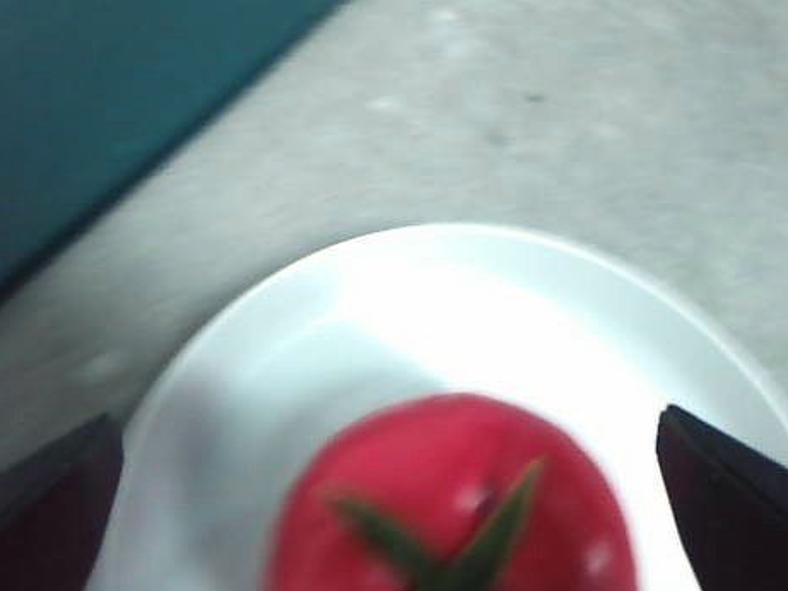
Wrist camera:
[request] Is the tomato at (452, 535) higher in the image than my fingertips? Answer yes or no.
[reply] no
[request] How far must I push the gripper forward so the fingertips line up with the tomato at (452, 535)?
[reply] about 1.6 cm
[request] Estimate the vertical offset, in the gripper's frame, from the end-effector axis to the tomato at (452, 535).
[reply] down by 3.4 cm
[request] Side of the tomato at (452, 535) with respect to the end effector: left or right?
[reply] right
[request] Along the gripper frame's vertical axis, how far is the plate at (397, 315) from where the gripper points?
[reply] down by 2.9 cm
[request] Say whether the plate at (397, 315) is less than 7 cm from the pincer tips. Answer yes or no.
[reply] no
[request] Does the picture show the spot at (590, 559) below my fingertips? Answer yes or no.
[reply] yes
